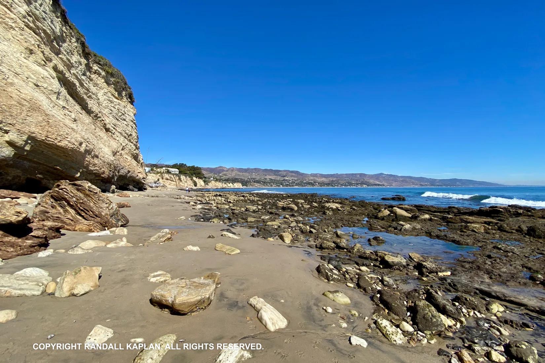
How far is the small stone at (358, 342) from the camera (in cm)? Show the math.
Endpoints: (349, 339), (367, 343)
Physical size ~ 25.7 cm
Size in the image = sqrt((367 - 349)**2 + (343 - 339)**2) = 18 px
Focal length ~ 210 px
Distance = focal length * physical size / size in the image = 210 * 25.7 / 18 = 299.8 cm
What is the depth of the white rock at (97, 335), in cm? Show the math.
Endpoints: (88, 334), (113, 334)
Physical size ~ 28.7 cm
Size in the image = 113 - 88 = 25 px
Distance = focal length * physical size / size in the image = 210 * 28.7 / 25 = 241.1 cm
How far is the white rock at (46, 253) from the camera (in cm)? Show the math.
Endpoints: (37, 255), (53, 251)
Physical size ~ 34.5 cm
Size in the image = sqrt((53 - 37)**2 + (255 - 251)**2) = 16 px
Distance = focal length * physical size / size in the image = 210 * 34.5 / 16 = 452.8 cm
